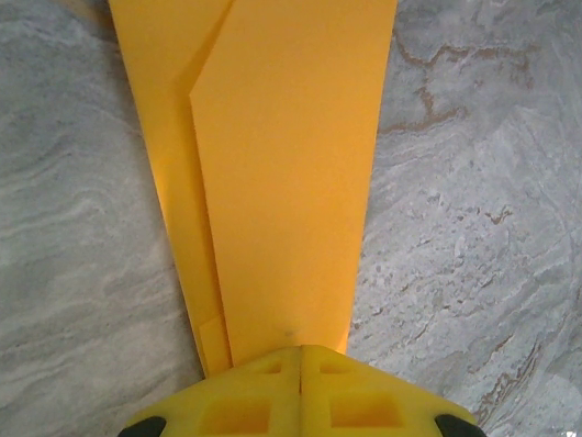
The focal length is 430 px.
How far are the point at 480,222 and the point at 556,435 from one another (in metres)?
0.13

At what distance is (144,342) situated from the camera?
74 mm

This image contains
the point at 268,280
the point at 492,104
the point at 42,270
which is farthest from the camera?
the point at 492,104

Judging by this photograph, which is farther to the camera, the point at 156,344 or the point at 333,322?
the point at 333,322

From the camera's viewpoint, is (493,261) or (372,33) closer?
(372,33)

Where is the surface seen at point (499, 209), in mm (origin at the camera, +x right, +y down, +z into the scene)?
(67, -3, 139)

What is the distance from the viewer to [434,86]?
4.37 inches

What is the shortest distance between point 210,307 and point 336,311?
0.03 metres

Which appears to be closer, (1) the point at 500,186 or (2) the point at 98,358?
(2) the point at 98,358

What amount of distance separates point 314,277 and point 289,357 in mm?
17

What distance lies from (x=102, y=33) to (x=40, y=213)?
0.093ft

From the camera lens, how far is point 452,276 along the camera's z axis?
0.13 meters

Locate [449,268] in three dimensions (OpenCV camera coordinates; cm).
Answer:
(4.7, 1.5, 12.7)

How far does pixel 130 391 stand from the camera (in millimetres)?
74

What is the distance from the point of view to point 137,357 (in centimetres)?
7.4

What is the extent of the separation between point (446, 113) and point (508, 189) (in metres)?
0.04

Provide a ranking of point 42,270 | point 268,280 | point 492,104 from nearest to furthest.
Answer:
1. point 42,270
2. point 268,280
3. point 492,104

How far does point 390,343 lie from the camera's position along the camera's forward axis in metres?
0.12

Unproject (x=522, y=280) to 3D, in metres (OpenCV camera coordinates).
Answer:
(0.083, 0.022, 0.155)

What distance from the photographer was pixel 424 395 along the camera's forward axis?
0.07 m

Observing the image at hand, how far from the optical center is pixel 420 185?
0.371 ft

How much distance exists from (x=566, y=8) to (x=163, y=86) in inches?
5.96

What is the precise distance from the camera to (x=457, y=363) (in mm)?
136
